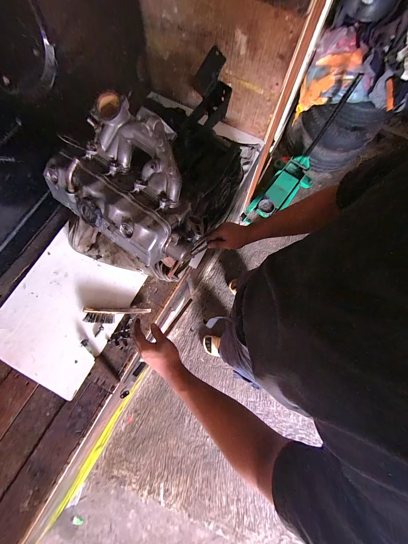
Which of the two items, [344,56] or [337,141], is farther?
[337,141]

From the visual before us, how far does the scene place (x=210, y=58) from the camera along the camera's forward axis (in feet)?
1.689

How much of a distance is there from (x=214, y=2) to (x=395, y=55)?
1.095m

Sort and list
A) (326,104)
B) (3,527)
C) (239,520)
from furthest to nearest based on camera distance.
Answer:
1. (326,104)
2. (239,520)
3. (3,527)

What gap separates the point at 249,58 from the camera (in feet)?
2.106

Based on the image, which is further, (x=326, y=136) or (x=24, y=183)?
(x=326, y=136)

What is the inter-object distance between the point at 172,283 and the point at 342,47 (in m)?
1.483

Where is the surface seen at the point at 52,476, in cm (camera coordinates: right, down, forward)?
(-42.2, 56.9, 56.6)

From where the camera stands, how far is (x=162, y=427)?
44.46 inches

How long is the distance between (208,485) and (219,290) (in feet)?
3.416

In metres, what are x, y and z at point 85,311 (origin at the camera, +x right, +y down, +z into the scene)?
(-0.374, 0.124, 0.644)

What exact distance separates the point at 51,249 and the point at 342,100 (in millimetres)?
1628

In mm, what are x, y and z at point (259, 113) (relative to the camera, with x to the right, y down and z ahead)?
(207, -592, 761)

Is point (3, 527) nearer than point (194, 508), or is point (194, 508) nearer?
point (3, 527)

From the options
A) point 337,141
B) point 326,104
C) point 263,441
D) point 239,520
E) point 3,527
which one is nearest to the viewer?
point 263,441

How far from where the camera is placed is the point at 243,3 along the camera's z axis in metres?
0.557

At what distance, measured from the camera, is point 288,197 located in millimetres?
1393

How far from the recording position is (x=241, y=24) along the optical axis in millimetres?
587

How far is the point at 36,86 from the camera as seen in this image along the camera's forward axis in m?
0.510

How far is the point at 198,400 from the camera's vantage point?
37.6cm

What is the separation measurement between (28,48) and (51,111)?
11.7cm

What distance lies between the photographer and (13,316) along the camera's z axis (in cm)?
64.8

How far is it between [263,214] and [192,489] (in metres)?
1.580
